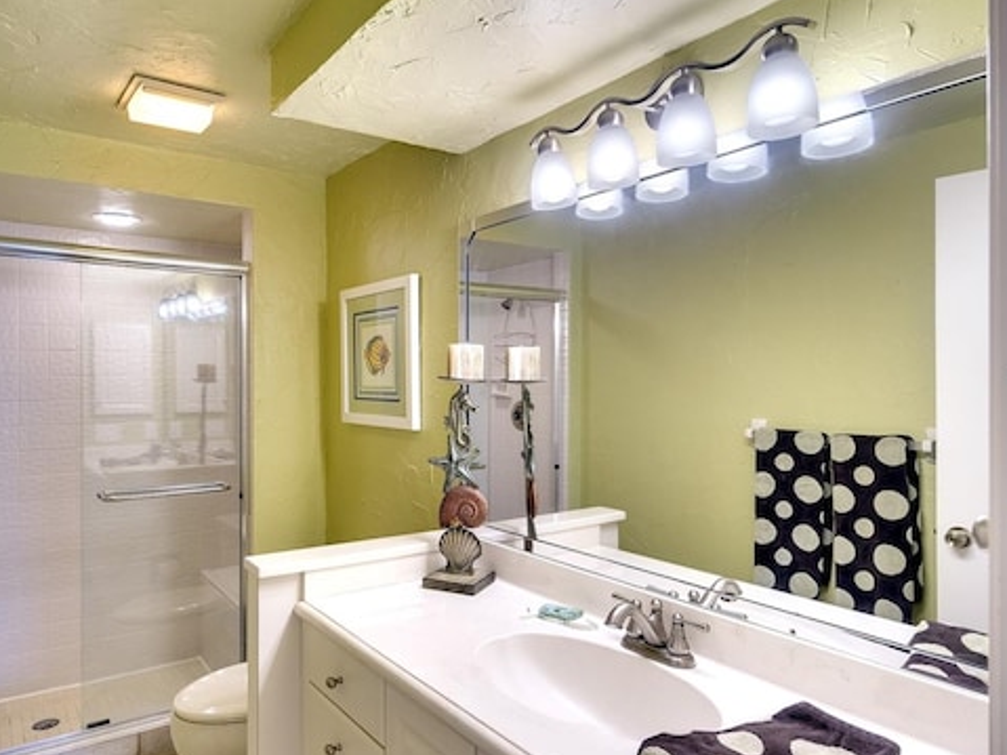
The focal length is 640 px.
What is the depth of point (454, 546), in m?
1.706
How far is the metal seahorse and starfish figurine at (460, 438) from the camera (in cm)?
185.6
